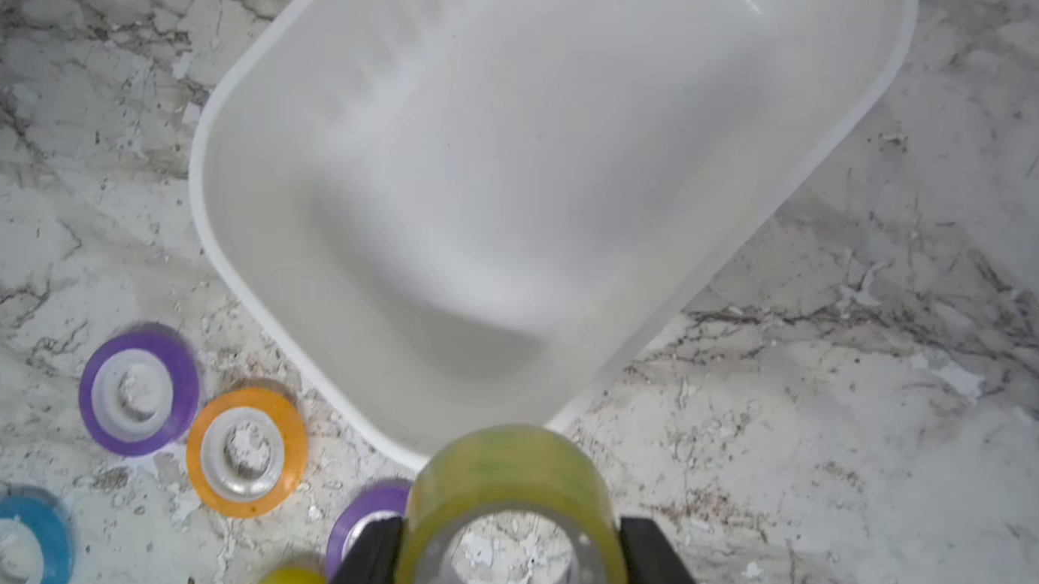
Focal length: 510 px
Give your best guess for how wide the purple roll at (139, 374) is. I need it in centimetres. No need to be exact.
Maybe 5cm.

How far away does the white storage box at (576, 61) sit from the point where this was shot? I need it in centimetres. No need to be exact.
Approximately 23cm.

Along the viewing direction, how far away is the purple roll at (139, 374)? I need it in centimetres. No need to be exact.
Close to 24cm.

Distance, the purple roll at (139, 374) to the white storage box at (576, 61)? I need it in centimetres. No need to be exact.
Just about 25cm.

